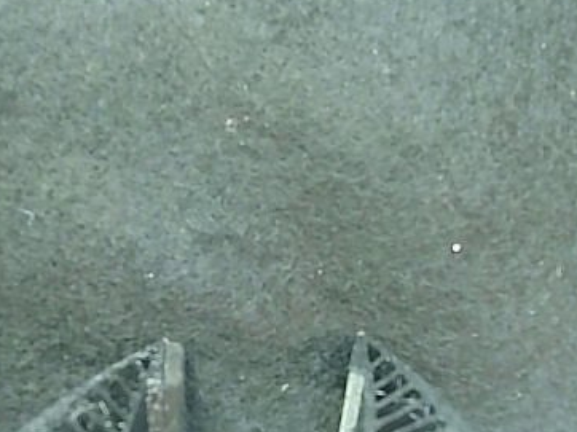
Input: Depth to point (483, 333), please. Round it.
Output: 14 centimetres
Input: Tell me the distance between the camera and point (558, 126). Round it.
Output: 14 centimetres
Input: What depth would a depth sensor at the camera report for point (58, 273)? Round it.
Output: 13 centimetres
